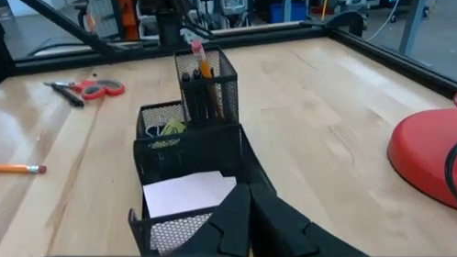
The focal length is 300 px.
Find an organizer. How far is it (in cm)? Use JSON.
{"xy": [209, 94], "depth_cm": 26.6}
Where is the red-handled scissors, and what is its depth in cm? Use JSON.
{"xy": [93, 89], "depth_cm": 50.2}
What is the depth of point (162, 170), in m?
0.289
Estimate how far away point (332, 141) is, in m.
0.338
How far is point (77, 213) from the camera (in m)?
0.274
